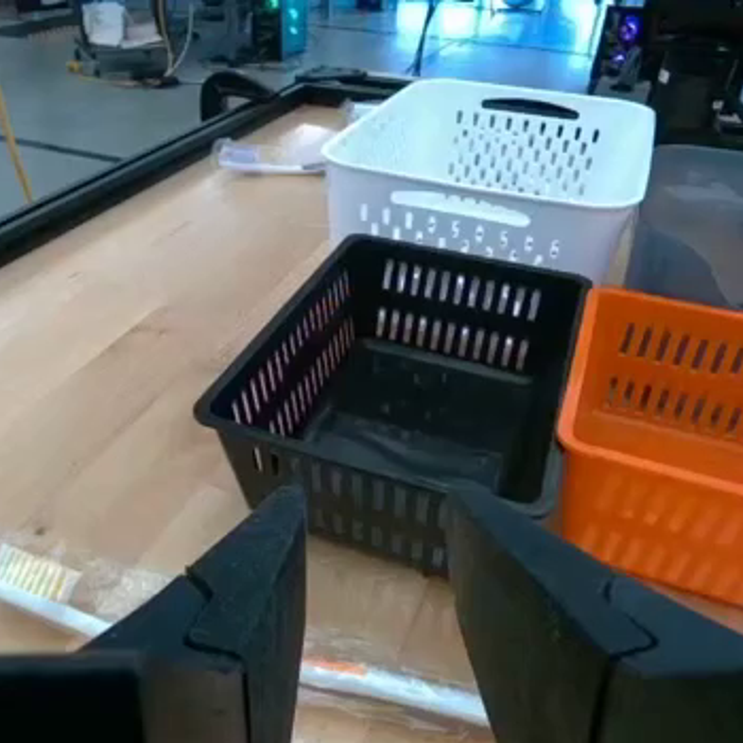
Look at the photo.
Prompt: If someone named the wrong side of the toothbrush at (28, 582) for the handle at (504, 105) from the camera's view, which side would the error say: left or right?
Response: Left

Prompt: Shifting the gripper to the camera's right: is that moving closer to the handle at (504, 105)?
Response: Yes

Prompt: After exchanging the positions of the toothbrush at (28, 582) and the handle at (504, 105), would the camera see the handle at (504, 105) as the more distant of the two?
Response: No

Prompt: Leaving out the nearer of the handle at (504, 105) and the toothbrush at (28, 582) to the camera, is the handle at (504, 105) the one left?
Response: Yes

